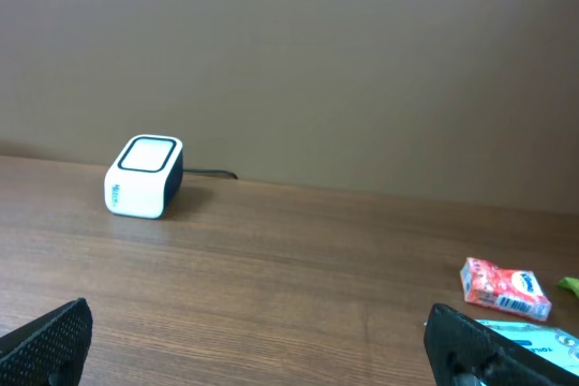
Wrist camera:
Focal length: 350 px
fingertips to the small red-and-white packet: 14.9 inches.
